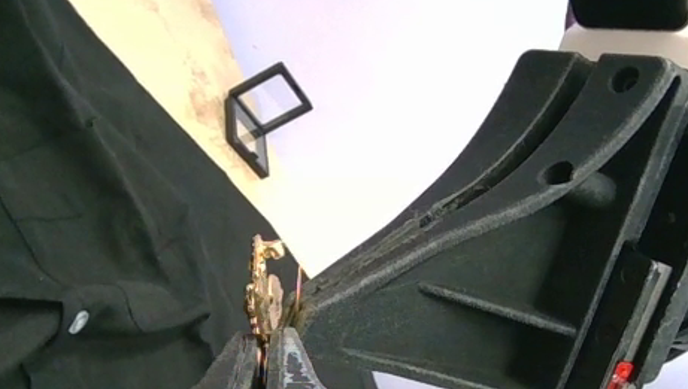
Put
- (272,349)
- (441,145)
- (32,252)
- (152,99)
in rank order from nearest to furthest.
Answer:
(272,349) → (32,252) → (152,99) → (441,145)

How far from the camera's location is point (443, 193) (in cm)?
18.3

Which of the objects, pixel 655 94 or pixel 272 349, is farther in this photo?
pixel 655 94

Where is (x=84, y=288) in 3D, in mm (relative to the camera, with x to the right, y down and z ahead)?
(-124, 45, 295)

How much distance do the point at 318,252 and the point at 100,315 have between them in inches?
18.19

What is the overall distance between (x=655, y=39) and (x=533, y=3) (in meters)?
0.556

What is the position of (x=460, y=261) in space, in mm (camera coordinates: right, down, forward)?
(30, 17, 167)

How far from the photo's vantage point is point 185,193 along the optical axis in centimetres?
49.8

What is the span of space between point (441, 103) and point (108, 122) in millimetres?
443

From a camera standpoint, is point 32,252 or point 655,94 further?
point 32,252

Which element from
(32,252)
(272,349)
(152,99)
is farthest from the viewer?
(152,99)

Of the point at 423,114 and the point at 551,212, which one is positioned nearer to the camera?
the point at 551,212

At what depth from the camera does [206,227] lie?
0.503 m

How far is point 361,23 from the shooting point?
77.5cm

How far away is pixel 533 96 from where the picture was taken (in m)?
0.197

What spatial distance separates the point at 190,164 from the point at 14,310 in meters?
0.271

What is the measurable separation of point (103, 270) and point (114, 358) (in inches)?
2.12

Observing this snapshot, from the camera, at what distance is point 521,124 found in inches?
7.54

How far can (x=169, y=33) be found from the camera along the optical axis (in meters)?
0.630

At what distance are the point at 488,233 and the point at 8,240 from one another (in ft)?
0.819

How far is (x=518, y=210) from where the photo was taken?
6.53 inches

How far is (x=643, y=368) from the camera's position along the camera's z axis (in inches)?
7.10

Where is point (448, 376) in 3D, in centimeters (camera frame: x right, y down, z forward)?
(2.7, 4.8, 16.7)
